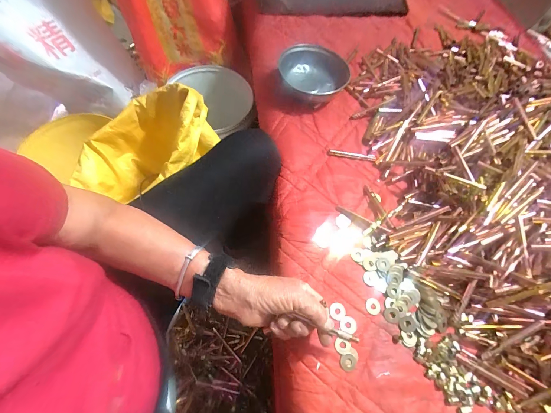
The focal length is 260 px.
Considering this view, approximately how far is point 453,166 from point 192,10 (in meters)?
0.797

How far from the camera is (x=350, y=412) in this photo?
1.055 feet

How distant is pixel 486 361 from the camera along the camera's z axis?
14.07 inches

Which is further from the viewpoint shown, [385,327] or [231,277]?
[385,327]

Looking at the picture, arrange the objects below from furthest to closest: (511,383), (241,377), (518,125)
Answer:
(241,377), (518,125), (511,383)

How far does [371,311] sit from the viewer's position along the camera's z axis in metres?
0.381

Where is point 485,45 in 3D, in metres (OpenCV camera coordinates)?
(0.512, -0.392, 0.642)

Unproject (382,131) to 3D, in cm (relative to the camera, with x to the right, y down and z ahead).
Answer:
(20.8, -14.4, 50.9)

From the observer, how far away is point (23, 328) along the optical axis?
185mm

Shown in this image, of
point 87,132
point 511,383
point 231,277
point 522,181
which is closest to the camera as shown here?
point 231,277

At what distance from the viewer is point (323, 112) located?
540 mm

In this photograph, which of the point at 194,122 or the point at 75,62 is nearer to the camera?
the point at 194,122

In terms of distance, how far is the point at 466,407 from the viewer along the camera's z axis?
1.096 feet

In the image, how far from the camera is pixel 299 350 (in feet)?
1.143

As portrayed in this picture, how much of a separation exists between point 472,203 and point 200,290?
1.403 feet

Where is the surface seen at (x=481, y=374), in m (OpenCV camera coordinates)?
(0.275, 0.225, 0.353)

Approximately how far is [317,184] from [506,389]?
383 mm

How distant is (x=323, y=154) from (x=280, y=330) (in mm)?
319

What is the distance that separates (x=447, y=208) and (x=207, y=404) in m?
0.675

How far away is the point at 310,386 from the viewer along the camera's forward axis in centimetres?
33.2

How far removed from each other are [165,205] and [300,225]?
9.05 inches

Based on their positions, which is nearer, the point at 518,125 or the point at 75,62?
the point at 518,125

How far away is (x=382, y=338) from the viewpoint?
14.46 inches
